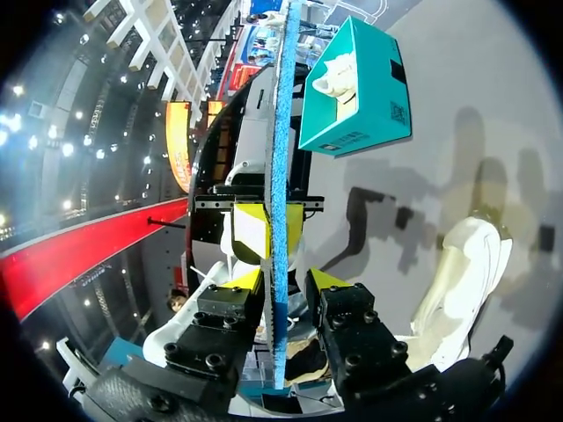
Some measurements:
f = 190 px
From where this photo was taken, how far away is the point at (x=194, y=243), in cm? 250.4 centimetres.
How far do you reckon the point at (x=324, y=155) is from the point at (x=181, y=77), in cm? 739.8 centimetres.
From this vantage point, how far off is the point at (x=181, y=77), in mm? 5035 millimetres.
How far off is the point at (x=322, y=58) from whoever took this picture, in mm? 451 millimetres.
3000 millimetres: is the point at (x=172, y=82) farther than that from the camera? Yes.
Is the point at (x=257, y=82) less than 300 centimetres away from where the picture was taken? Yes.
